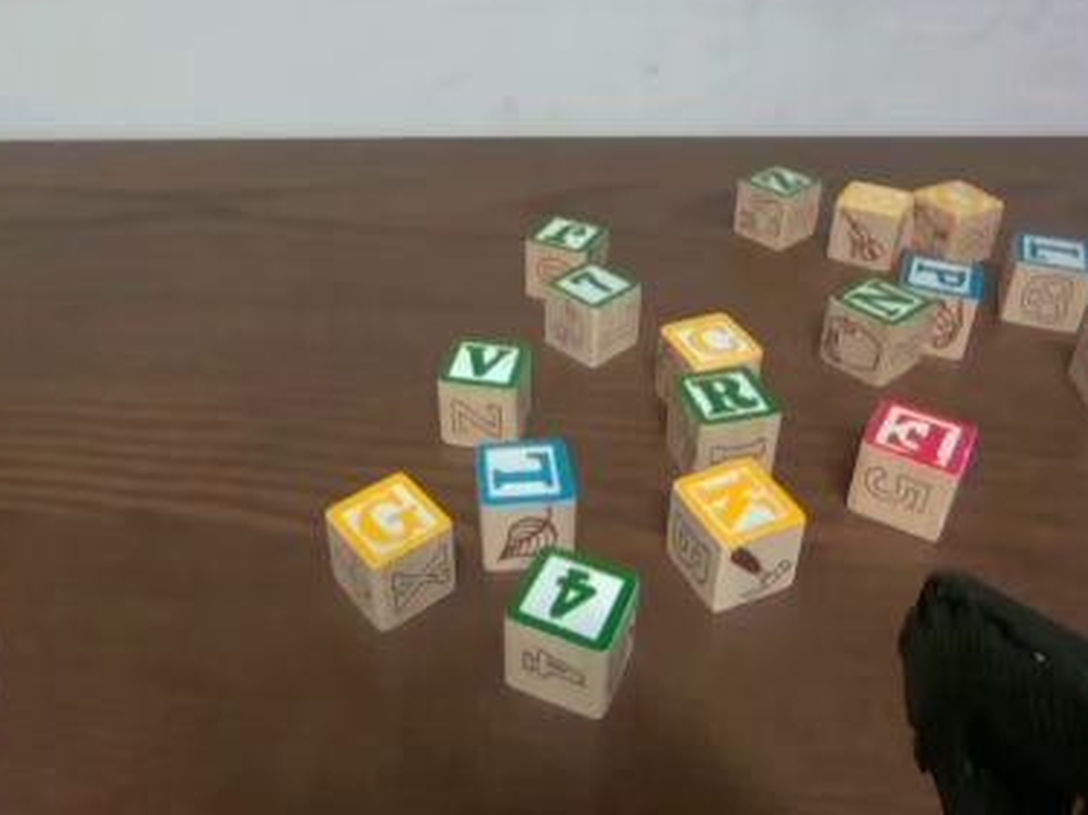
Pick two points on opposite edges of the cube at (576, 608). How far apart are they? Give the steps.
Real size ≈ 4.1 cm
Endpoints: (546, 699), (593, 558)
Size in pixels = √((593 - 546)² + (699 - 558)²) = 149 px
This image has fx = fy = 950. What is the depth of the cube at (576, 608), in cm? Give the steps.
Depth = focal length × real size / size in pixels = 950 × 4.1 / 149 = 26.1 cm
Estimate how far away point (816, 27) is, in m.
0.56
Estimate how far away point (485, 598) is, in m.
0.30
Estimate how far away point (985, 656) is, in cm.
7.8
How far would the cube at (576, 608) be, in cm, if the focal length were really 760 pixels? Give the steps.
Depth = focal length × real size / size in pixels = 760 × 4.1 / 149 = 20.9 cm
